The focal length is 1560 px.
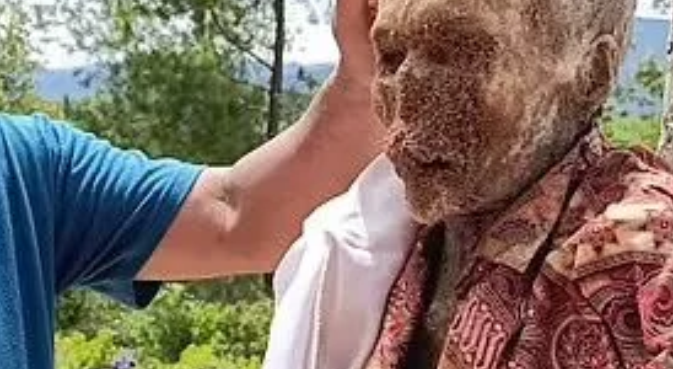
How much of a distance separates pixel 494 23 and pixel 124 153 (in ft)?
2.59

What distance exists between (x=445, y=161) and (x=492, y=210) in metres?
0.07

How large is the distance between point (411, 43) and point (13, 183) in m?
0.68

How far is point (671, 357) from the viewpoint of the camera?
3.81 ft

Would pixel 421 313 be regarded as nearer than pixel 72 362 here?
Yes

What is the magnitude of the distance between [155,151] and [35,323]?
46.5 feet

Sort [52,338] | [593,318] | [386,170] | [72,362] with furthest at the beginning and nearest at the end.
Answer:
[72,362]
[52,338]
[386,170]
[593,318]

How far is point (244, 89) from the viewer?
53.1 feet

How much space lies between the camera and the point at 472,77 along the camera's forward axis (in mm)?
1282

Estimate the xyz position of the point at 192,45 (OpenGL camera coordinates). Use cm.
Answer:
(-151, 146, -1638)

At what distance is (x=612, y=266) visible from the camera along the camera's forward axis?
3.95 ft

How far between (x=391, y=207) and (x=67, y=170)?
1.90ft

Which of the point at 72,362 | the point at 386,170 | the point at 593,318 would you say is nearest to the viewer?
the point at 593,318

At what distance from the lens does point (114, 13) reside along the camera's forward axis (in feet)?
54.0

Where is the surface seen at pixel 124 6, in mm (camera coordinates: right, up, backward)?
(-2229, 1868, -16309)

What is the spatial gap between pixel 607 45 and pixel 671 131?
164 inches

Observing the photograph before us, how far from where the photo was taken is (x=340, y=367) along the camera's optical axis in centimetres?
145

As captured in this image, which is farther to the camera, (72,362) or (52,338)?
(72,362)

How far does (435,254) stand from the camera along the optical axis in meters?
1.43

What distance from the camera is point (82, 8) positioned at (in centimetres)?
1677

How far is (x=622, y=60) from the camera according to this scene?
53.4 inches

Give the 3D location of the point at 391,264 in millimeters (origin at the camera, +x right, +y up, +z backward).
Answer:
(51, -74, -1445)

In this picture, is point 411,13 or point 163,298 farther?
point 163,298
